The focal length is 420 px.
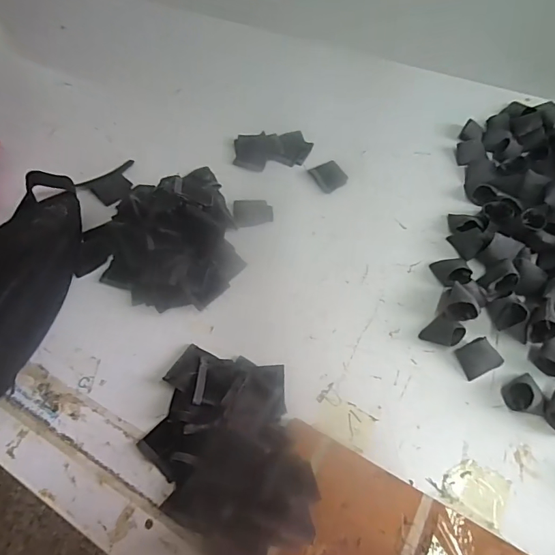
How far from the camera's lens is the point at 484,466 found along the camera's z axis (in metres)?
0.399

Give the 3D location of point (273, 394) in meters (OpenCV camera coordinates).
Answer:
(-0.005, 0.122, 0.434)

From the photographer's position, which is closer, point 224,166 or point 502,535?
point 502,535

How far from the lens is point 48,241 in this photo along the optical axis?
49.6 centimetres

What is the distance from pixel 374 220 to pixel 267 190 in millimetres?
162

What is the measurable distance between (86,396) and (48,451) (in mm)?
62

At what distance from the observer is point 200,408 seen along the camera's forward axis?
1.405ft

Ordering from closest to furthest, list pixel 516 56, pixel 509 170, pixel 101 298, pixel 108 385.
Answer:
pixel 108 385 → pixel 101 298 → pixel 509 170 → pixel 516 56

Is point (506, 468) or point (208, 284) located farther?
point (208, 284)

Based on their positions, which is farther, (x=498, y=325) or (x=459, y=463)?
(x=498, y=325)

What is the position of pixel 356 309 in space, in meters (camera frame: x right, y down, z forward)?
(0.096, 0.038, 0.502)

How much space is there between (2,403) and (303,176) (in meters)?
0.481

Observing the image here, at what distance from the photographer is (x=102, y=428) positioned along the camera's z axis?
439mm

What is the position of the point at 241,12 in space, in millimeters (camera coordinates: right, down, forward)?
(-125, -909, 1432)

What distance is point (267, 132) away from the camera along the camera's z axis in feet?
2.259

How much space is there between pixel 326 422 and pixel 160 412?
0.572 ft

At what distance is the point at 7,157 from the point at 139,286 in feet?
1.221

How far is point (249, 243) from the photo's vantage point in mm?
557

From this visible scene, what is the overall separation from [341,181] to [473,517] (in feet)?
1.449

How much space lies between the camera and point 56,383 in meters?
0.470

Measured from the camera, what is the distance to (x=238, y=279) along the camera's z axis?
523 millimetres

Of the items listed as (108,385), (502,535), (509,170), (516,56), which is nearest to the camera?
(502,535)

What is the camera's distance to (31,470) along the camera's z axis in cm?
42.1
